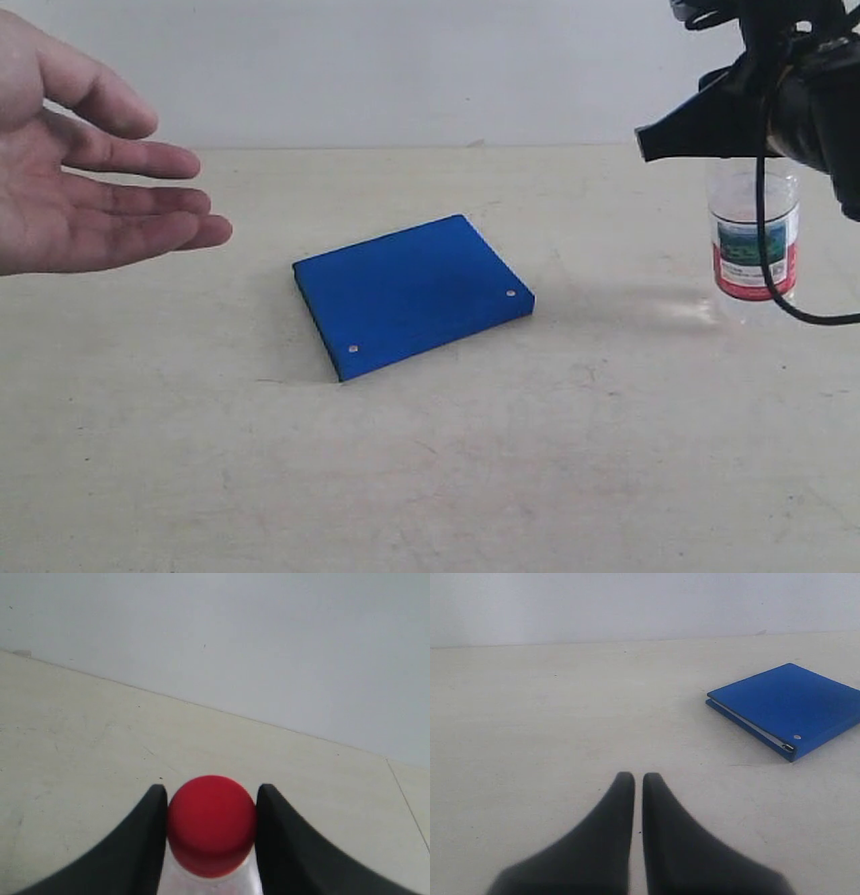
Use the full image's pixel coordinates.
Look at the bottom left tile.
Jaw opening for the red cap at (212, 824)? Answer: 2.8 cm
